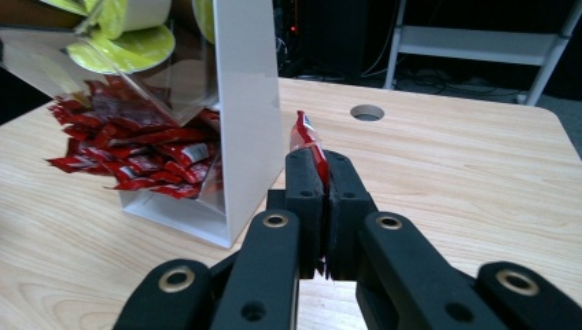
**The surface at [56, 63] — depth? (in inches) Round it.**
7 in

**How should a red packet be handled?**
Grip it gently to avoid tearing it.

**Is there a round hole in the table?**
Yes, there is.

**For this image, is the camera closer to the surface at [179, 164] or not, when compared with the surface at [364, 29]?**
yes

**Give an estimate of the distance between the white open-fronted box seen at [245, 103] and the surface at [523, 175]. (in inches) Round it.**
12 in

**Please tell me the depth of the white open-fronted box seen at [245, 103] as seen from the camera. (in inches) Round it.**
10 in

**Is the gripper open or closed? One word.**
Closed

